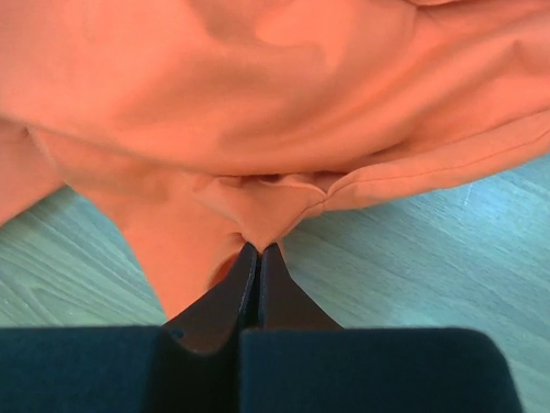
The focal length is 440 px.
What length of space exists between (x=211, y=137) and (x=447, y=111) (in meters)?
0.097

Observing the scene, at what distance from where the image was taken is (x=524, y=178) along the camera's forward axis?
206mm

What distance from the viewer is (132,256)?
0.846 ft

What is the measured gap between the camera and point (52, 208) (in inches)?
10.53

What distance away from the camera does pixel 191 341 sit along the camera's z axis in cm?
7.2

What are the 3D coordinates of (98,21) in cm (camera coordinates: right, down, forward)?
(-7.4, -7.8, 18.0)

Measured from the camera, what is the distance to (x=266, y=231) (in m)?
0.146

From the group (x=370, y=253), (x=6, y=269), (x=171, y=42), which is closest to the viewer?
(x=171, y=42)

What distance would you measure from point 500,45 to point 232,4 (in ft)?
0.347

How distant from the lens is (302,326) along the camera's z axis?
3.16 inches

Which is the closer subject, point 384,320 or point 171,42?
point 171,42

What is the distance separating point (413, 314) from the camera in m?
0.224

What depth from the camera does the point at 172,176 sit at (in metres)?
0.220

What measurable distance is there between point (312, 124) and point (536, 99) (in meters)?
0.091

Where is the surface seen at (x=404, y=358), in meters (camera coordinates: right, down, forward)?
(0.010, 0.011, 0.033)

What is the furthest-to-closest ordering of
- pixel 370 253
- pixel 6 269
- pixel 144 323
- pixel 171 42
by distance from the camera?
pixel 6 269 → pixel 144 323 → pixel 370 253 → pixel 171 42

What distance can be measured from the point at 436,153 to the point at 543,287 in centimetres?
10.0

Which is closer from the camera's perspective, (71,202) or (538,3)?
(538,3)

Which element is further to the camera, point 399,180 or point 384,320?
point 384,320

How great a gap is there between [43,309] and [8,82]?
14.8cm

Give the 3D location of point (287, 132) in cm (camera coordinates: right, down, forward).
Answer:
(0.5, -3.0, 17.4)

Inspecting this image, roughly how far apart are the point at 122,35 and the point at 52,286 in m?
0.173

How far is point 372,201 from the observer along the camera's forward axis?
172mm
